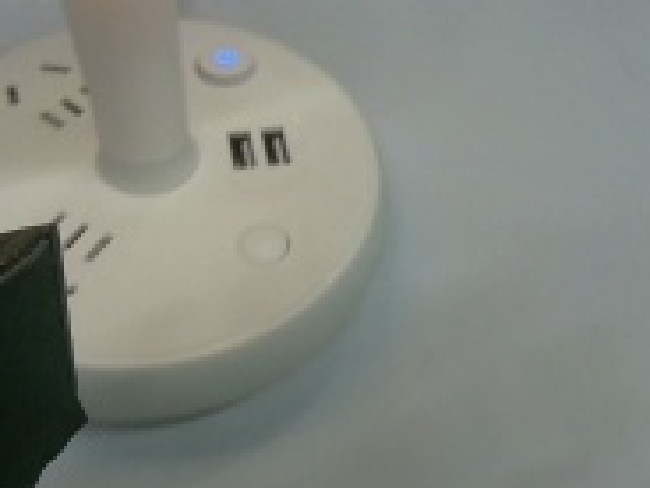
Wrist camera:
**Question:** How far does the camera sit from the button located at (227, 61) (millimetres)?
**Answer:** 213 mm.

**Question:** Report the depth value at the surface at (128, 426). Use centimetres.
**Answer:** 18 cm.

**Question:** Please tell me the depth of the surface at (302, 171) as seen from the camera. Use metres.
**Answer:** 0.19 m.

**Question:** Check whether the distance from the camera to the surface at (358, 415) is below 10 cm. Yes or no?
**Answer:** No.

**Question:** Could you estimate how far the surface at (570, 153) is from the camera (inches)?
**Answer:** 10 in.

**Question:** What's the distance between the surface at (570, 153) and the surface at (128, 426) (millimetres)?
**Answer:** 158 mm.

